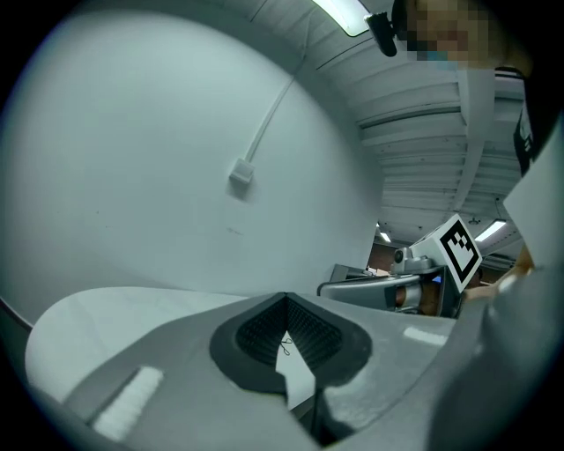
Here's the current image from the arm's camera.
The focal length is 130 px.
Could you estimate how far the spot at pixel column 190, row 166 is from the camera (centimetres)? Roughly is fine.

44

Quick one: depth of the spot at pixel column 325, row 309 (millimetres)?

78

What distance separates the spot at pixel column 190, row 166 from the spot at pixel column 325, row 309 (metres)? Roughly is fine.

0.61

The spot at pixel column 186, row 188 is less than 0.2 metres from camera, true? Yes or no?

No

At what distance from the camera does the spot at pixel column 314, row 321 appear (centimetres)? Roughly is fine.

7

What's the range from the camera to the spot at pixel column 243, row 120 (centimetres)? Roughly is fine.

51

